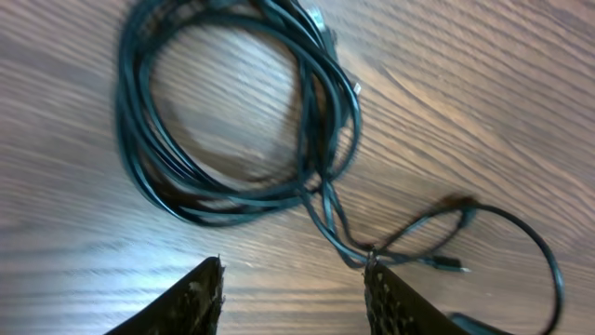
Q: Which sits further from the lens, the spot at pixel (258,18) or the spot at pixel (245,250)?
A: The spot at pixel (245,250).
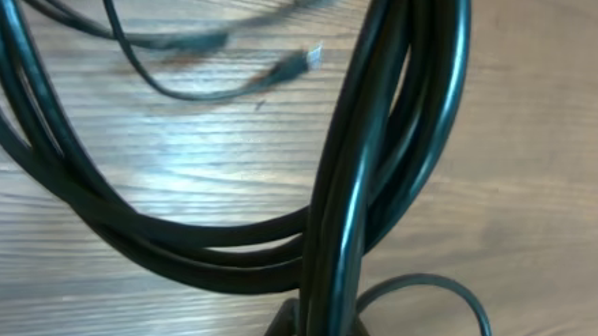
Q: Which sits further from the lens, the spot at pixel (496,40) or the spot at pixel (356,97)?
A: The spot at pixel (496,40).
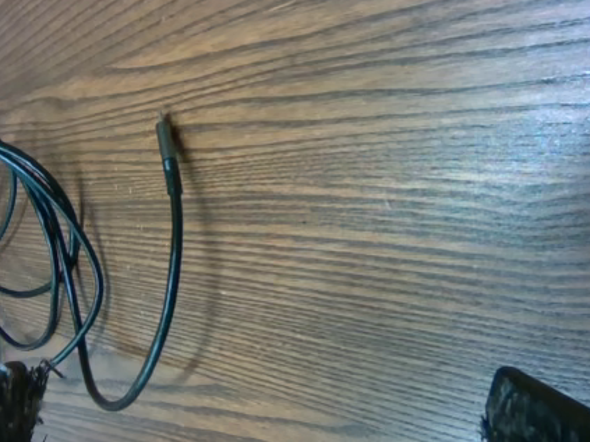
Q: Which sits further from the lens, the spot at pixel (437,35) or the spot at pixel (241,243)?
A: The spot at pixel (241,243).
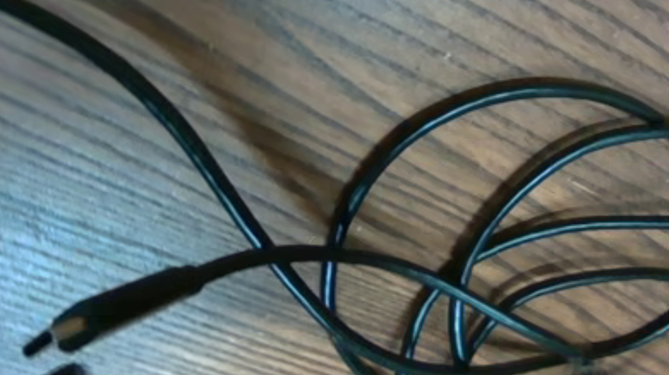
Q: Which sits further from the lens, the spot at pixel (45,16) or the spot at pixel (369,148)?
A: The spot at pixel (369,148).
